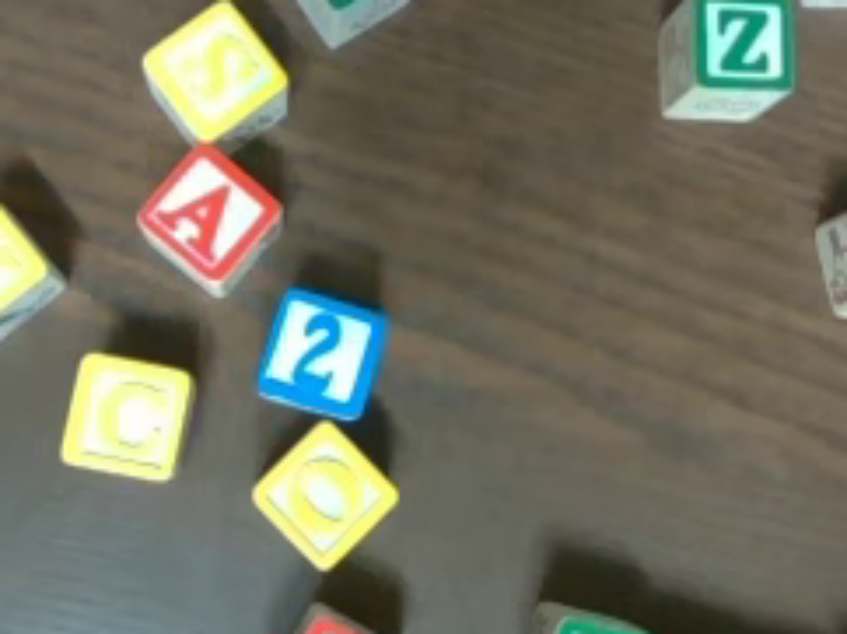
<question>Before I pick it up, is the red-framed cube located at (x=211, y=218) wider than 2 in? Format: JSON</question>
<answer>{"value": false}</answer>
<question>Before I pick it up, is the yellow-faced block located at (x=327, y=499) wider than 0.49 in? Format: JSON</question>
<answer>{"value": true}</answer>
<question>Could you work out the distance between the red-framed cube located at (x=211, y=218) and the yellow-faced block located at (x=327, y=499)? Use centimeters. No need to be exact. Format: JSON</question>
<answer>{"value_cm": 8}</answer>
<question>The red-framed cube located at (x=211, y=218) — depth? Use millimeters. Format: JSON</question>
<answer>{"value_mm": 309}</answer>
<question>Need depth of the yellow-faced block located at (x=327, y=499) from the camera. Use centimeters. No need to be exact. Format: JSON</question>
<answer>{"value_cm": 31}</answer>
